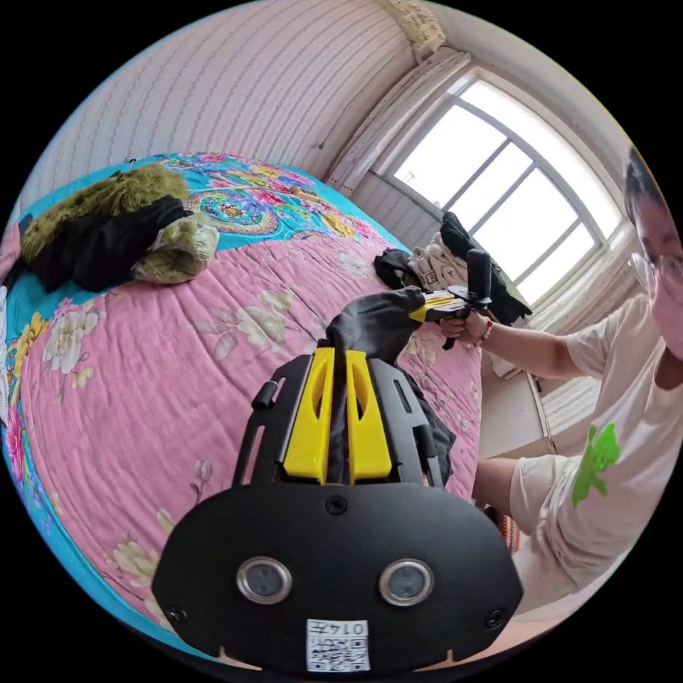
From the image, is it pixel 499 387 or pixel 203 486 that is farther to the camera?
pixel 499 387

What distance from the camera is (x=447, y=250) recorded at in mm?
596

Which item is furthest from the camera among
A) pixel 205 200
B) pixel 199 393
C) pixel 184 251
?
pixel 205 200

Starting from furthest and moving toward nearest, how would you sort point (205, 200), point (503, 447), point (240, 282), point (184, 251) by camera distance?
point (503, 447) > point (205, 200) > point (240, 282) > point (184, 251)

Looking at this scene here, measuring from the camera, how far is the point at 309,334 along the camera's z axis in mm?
378

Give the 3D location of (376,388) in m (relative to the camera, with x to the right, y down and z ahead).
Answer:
(0.015, 0.020, 0.093)

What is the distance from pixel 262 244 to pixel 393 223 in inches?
64.70

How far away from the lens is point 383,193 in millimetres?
1557

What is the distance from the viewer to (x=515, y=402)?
1.259 m

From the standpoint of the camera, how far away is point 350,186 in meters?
1.541

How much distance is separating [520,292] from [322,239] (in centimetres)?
210.4

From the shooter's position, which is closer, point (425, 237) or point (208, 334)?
point (208, 334)

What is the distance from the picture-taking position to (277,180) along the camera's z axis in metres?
0.811

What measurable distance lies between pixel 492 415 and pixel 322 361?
6.224 feet

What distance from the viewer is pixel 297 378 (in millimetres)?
96

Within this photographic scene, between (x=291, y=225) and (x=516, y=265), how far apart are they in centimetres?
213.3

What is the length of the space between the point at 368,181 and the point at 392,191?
26.3 centimetres

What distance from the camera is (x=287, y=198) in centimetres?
72.0

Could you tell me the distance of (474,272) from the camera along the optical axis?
0.999ft

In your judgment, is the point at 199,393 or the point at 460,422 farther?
the point at 460,422

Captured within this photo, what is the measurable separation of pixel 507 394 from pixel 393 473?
2001 mm

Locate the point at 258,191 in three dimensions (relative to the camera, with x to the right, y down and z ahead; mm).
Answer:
(-358, -648, 635)

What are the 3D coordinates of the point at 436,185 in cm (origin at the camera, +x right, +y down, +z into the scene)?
(88.9, -157.2, 144.1)
